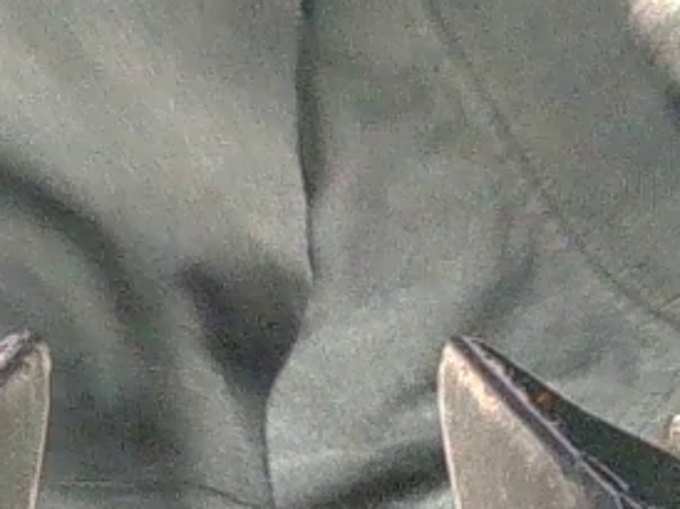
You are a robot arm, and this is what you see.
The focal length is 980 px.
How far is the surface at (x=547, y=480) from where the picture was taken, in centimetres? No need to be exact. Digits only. 10
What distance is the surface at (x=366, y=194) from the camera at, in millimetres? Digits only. 193
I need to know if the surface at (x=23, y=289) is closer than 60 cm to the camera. Yes.
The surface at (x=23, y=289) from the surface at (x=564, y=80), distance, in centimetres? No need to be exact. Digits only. 13
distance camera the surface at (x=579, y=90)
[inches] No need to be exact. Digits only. 7
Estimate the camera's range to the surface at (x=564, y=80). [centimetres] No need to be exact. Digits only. 17
